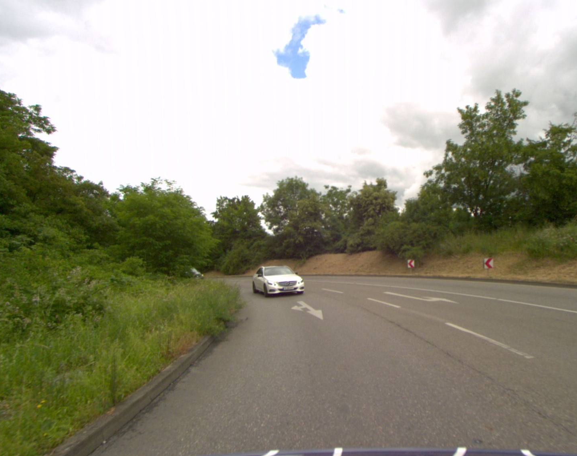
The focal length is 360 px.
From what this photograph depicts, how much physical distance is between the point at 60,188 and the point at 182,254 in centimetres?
621

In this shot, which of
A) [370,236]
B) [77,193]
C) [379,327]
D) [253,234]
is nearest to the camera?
[379,327]

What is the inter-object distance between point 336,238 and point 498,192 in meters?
19.9

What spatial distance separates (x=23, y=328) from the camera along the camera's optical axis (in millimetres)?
6698

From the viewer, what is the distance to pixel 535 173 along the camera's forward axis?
62.3ft

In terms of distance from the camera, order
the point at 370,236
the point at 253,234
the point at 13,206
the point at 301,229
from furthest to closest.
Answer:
the point at 253,234, the point at 301,229, the point at 370,236, the point at 13,206

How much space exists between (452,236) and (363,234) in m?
11.5

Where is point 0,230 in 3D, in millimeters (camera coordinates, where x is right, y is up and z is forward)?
(-9303, -182, 13580)

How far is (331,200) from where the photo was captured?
4126cm

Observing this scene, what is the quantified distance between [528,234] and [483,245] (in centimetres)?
281

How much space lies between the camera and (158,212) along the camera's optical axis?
52.4 ft

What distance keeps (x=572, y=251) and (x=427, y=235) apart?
10.0 meters

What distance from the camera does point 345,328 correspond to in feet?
28.5

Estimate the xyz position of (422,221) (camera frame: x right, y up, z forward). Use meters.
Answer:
(10.18, 0.51, 26.43)

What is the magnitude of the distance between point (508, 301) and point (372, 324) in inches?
196

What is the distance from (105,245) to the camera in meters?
18.7

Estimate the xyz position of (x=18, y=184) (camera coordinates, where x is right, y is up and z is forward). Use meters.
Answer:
(-9.88, 1.50, 15.51)

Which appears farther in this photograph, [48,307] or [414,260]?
[414,260]

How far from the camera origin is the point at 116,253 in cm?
2004

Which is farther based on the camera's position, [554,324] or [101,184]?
[101,184]

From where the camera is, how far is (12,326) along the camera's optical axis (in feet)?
22.1

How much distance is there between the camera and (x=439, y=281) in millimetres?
18459

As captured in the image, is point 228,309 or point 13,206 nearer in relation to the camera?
point 228,309
